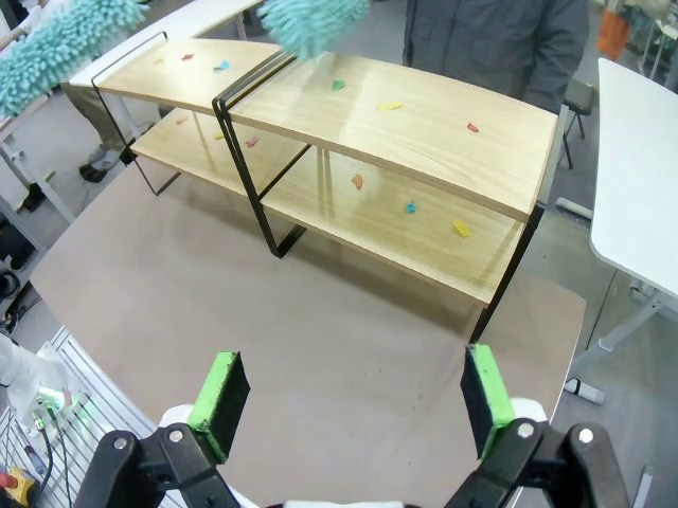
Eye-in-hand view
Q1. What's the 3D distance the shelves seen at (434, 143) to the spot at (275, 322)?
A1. 42.3 cm.

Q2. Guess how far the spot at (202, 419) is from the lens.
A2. 10.1 cm.

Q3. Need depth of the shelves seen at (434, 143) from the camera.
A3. 39.8 cm.

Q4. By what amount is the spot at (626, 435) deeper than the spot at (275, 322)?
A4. 40.2 cm.

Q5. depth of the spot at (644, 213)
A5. 71.9 cm.

